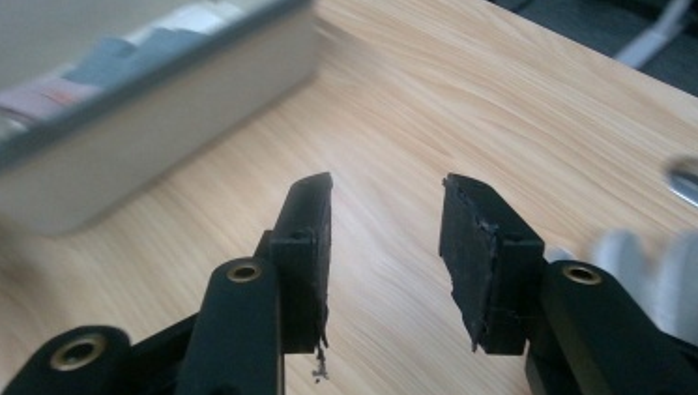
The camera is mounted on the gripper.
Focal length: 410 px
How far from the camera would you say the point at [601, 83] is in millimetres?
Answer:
Roughly 338 mm.
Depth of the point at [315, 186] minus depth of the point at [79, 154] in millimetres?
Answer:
Roughly -136 mm.
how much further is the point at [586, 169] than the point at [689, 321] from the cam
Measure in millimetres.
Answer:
Roughly 90 mm.
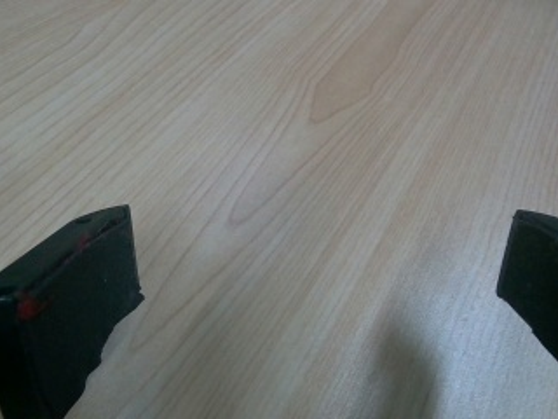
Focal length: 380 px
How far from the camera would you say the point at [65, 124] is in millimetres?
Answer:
Roughly 157 mm.
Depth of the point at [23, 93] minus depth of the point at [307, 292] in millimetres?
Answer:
Roughly 45 mm.
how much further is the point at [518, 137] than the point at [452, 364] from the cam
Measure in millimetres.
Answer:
Roughly 50 mm.
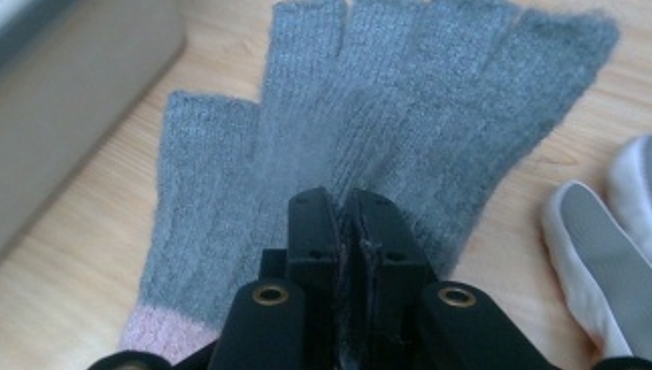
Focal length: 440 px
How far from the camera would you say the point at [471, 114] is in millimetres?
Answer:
Roughly 127 mm.
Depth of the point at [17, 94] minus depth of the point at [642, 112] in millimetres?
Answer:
Roughly -47 mm.
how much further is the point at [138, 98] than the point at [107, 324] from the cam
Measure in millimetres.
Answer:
Roughly 67 mm.
